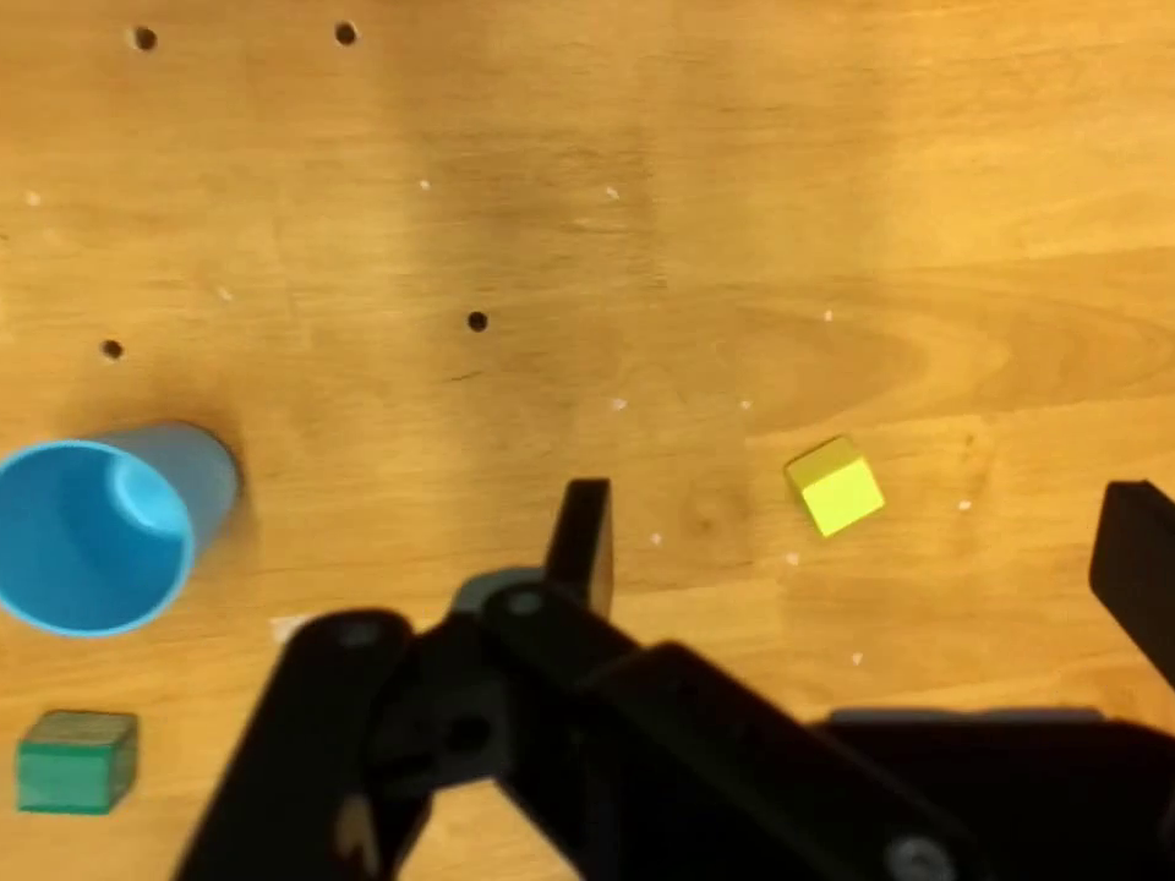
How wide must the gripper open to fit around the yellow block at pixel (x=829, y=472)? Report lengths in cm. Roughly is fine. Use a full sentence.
A grasp on the yellow block at pixel (x=829, y=472) requires a jaw opening of about 4 centimeters.

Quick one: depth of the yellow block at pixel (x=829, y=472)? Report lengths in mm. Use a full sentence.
Seen from the camera, the yellow block at pixel (x=829, y=472) lies at a depth of 445 millimeters.

